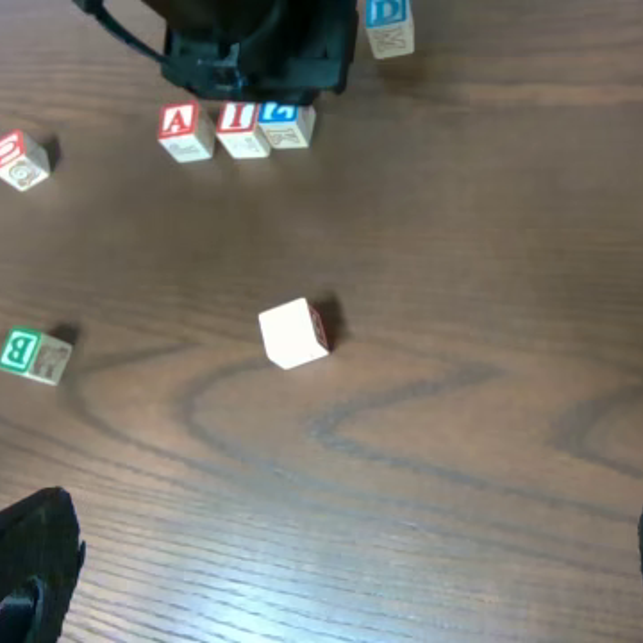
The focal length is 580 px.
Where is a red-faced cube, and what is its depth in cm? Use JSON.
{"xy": [238, 125], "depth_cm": 40.3}
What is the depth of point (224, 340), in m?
0.384
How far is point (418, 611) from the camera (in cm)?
30.0
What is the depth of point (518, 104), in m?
0.384
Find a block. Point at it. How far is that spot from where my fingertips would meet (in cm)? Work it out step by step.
Where the fingertips would meet: pixel (348, 531), depth ~ 9.5 cm
Block: pixel (290, 322), depth ~ 34.2 cm
Ahead = object depth - fingertip depth = 34.2 - 9.5 = 24.7 cm
Right of the fingertips ~ -3.5 cm
Down from the fingertips ~ -3.3 cm
Distance = sqrt(ahead**2 + right**2 + down**2) = sqrt(24.7**2 + (-3.5)**2 + (-3.3)**2) = 25.2 cm
